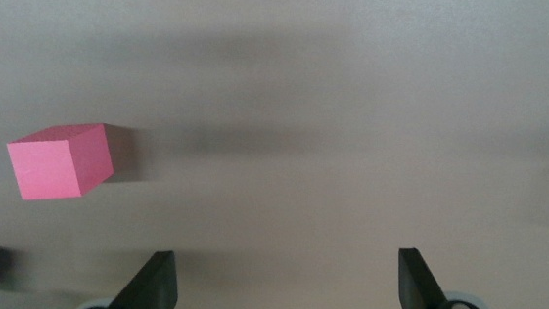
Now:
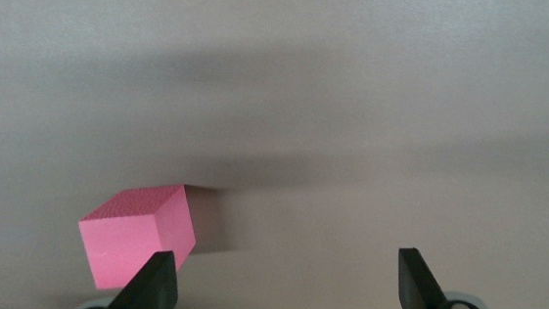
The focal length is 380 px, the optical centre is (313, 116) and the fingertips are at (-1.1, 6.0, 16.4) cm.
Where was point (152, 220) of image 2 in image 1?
[66, 145]
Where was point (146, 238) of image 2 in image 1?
[61, 159]
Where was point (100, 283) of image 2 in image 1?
[24, 194]
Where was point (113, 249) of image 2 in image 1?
[35, 168]
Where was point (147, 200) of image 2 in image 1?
[67, 132]
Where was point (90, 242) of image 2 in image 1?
[16, 160]
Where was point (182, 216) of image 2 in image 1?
[100, 149]
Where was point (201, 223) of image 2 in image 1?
[117, 157]
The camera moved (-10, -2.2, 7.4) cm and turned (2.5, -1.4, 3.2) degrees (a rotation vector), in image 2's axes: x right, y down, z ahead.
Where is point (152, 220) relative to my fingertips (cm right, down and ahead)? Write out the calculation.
Same point in image 1: (66, 145)
Lens distortion: small
With the camera's turn undone = (66, 145) rotated by (-2.5, 1.4, -3.2) degrees = (80, 175)
Disparity in x = 80 − 152 = -72 px
Pixels from centre = 80 − 313 = -233 px
Depth = (focal length × move right − pixels from centre × move ahead) ÷ disparity = (380 × (-10) − (-233) × 7.4) ÷ (-72) = (-3800 − (-1724.2)) ÷ (-72) = -2075.8 ÷ (-72) = 28.8 cm
Right of the camera = (x − centre x) × depth ÷ focal length = (152 − 313) × 28.8 ÷ 380 = -12.2 cm
Down from the camera = (y − centre y) × depth ÷ focal length = (220 − 116) × 28.8 ÷ 380 = 7.9 cm
Offset = (right, down, depth) − fingertips = (-12.2, 7.9, 28.8) − (-1.1, 6.0, 16.4) = (-11.1, 1.9, 12.4) cm
Would the fingertips close on that exact spot? no
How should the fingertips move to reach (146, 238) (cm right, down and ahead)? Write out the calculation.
Same point in image 1: (61, 159)
Lens distortion: small
With the camera's turn undone = (61, 159) rotated by (-2.5, 1.4, -3.2) degrees = (76, 189)
Disparity in x = 76 − 146 = -70 px
Pixels from centre = 76 − 313 = -237 px
Depth = (focal length × move right − pixels from centre × move ahead) ÷ disparity = (380 × (-10) − (-237) × 7.4) ÷ (-70) = (-3800 − (-1753.8)) ÷ (-70) = -2046.2 ÷ (-70) = 29.2 cm
Right of the camera = (x − centre x) × depth ÷ focal length = (146 − 313) × 29.2 ÷ 380 = -12.8 cm
Down from the camera = (y − centre y) × depth ÷ focal length = (238 − 116) × 29.2 ÷ 380 = 9.4 cm
Offset = (right, down, depth) − fingertips = (-12.8, 9.4, 29.2) − (-1.1, 6.0, 16.4) = (-11.7, 3.4, 12.8) cm
Would the fingertips close on that exact spot? no
